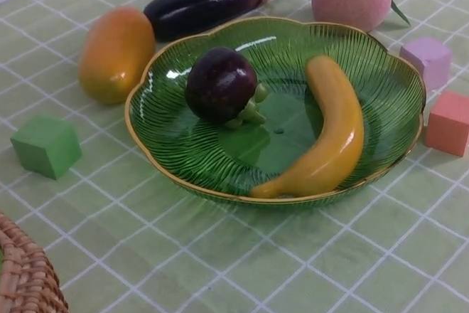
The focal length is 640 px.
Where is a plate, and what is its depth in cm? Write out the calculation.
Pixel: (217, 159)
Edge pixels: (128, 98), (422, 127)
Apparent size = √((422 − 128)² + (127 − 98)²) = 295 px
True size ≈ 24.1 cm
Depth = focal length × true size / apparent size = 640 × 24.1 / 295 = 52.3 cm
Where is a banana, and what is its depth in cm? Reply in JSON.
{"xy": [321, 168], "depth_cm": 48.2}
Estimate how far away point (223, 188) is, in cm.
51.3
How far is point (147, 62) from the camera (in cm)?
60.4
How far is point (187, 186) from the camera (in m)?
0.471
